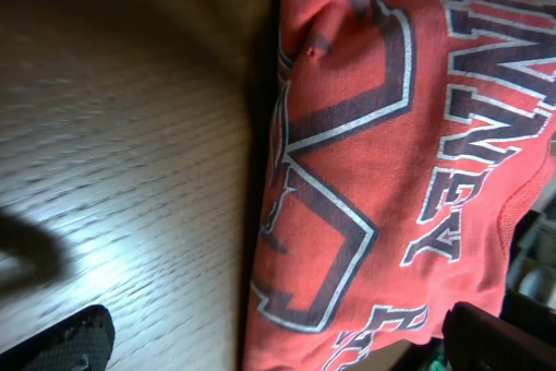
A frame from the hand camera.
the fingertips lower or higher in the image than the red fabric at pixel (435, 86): lower
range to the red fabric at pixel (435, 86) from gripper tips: 84 millimetres
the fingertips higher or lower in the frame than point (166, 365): higher
